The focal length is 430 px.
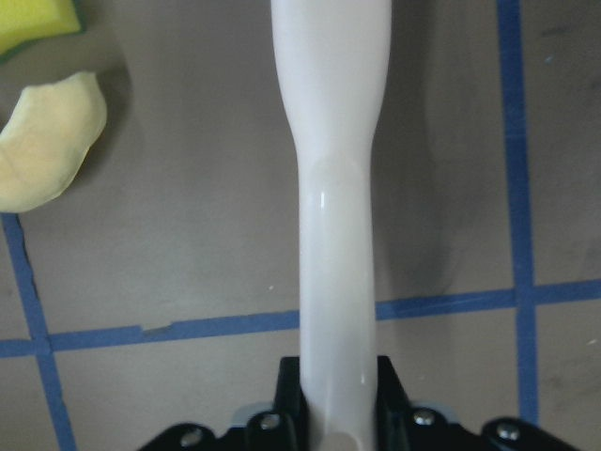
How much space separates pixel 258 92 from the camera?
0.192 meters

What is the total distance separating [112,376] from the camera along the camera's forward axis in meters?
0.223

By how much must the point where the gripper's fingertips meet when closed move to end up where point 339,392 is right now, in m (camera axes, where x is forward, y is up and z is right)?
(-0.036, 0.012, -0.001)

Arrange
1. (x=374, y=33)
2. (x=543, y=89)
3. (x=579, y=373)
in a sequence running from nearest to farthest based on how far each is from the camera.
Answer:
(x=374, y=33) → (x=543, y=89) → (x=579, y=373)

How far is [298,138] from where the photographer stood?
140mm

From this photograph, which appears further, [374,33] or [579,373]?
[579,373]

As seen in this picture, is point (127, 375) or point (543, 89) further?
point (127, 375)

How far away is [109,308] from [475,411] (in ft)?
0.624

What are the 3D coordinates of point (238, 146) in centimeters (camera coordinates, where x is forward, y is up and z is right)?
(19.7, 3.5, -3.1)

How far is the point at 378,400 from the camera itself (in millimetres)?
131

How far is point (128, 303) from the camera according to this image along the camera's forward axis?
0.703ft

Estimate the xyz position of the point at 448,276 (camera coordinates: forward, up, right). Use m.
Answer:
(0.205, -0.025, 0.067)

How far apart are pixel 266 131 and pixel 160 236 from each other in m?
0.071

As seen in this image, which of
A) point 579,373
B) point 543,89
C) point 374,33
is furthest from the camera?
point 579,373

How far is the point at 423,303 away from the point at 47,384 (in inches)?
7.79

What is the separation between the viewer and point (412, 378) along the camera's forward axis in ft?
0.708

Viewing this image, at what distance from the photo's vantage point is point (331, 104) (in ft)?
0.435

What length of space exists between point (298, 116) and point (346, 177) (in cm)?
2.5

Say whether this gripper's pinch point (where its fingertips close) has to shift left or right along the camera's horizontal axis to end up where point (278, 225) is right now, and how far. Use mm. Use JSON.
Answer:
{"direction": "left", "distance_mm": 24}

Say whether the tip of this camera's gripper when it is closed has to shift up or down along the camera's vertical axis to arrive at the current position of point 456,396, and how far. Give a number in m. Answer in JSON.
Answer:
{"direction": "down", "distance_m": 0.027}

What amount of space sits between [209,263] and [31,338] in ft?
0.337

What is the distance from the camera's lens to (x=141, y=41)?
0.621ft

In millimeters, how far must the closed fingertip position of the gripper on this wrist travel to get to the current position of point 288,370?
25

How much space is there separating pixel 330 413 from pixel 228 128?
0.419ft

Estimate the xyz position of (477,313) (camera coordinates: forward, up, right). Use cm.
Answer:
(20.8, -4.3, 8.2)

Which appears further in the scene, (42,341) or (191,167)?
(42,341)

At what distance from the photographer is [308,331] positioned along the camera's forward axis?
0.129 m
